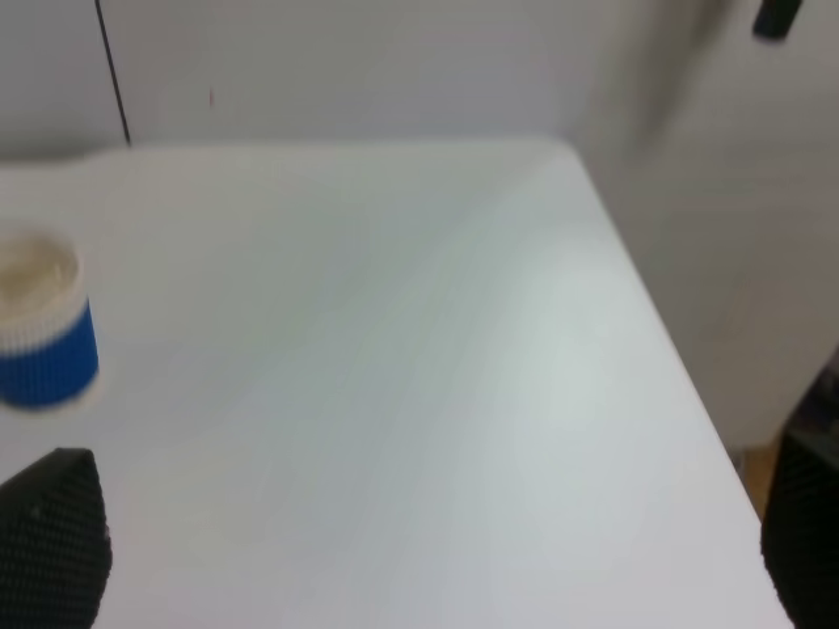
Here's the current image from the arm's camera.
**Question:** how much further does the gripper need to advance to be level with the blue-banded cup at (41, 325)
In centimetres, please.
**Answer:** 28.3

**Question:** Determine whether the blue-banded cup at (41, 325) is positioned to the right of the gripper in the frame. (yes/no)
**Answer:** No

